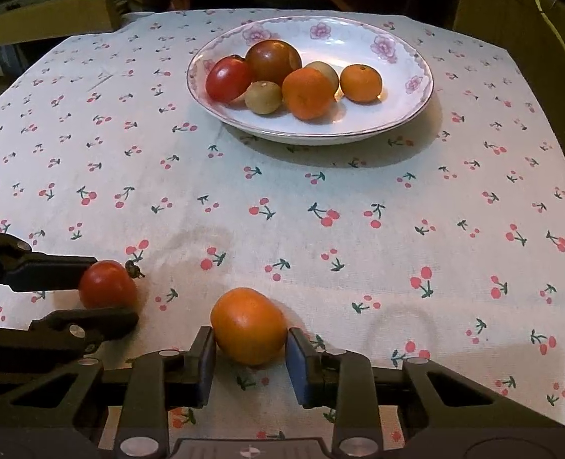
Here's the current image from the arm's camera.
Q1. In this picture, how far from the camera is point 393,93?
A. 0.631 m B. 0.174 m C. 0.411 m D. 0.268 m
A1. D

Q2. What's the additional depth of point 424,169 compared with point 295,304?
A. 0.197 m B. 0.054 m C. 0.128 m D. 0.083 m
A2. B

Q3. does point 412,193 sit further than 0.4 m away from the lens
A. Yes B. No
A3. B

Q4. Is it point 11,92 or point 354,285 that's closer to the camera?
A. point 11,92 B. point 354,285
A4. B

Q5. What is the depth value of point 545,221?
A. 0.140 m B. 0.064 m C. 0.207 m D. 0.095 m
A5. C

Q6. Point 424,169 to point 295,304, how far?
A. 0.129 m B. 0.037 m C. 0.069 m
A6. A

